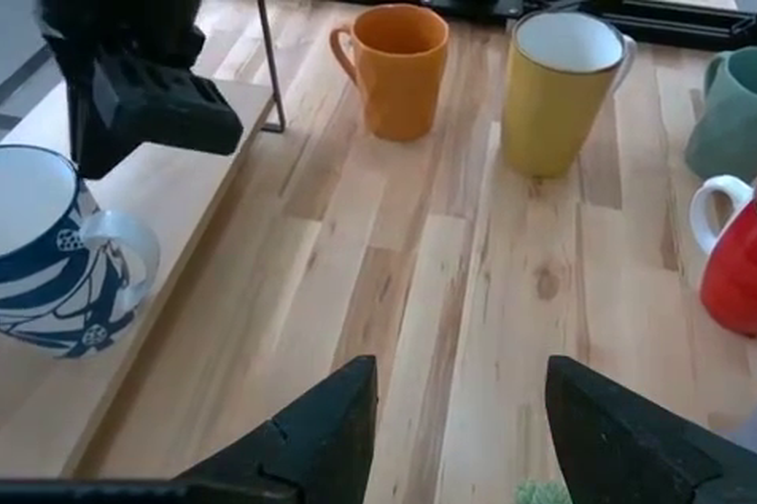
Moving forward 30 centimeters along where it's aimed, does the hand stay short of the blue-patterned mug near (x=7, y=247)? no
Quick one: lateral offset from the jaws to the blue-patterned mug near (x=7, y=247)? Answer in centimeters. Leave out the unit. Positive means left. +20.7
